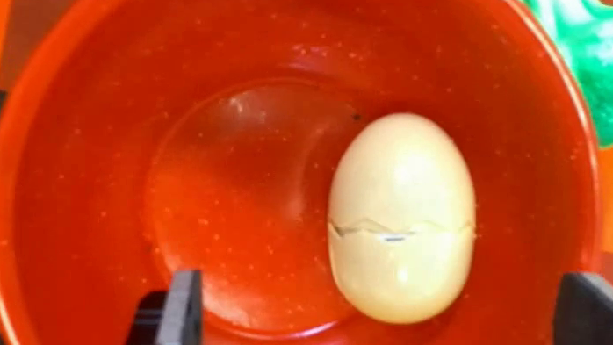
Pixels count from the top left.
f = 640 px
[request] Estimate the actual length of the egg located at (400, 199).
[reply] 64 mm.
[request] Give your best guess for how wide the egg located at (400, 199) is.
[reply] 43 mm.
[request] how far the egg located at (400, 199) from the red bowl located at (294, 24)
[reply] 61 mm.
